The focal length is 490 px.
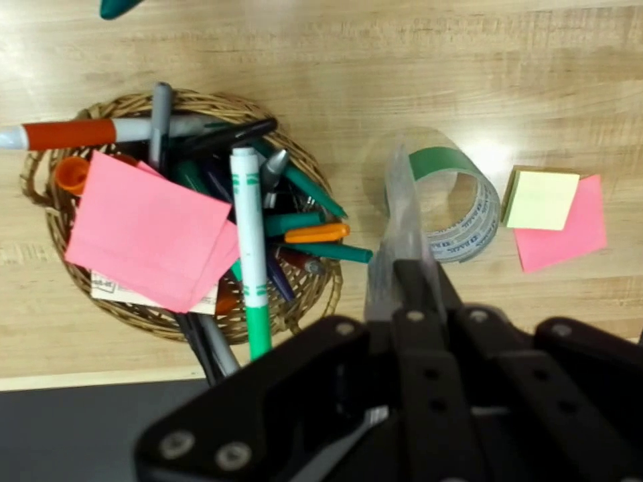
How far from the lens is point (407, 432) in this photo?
3.08 inches

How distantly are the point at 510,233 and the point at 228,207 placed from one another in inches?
10.90

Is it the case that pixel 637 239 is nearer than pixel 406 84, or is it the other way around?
pixel 406 84

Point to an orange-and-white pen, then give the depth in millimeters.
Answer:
(69, 134), 246 millimeters

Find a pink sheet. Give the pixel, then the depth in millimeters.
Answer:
(575, 227), 437 millimeters

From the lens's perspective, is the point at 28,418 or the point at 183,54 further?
the point at 28,418

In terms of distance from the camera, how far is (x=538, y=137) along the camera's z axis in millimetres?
397

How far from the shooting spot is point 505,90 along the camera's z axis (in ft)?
1.235

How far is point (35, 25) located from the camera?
1.134ft

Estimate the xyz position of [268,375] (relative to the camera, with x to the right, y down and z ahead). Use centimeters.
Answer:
(-1.1, 2.8, 10.1)

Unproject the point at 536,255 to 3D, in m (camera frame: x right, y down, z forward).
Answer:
(0.200, 0.013, 0.452)

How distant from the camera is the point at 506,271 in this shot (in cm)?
46.3

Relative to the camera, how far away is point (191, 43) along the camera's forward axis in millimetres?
354

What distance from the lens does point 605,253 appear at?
45.6 centimetres

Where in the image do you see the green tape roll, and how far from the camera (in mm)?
[483, 207], 399 mm

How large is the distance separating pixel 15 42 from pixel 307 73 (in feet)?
0.675

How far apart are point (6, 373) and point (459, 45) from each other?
526mm

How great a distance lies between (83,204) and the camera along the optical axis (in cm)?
27.4

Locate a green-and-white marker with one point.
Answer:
(248,220)

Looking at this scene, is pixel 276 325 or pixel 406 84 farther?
pixel 406 84

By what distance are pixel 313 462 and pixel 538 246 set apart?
1.292 feet
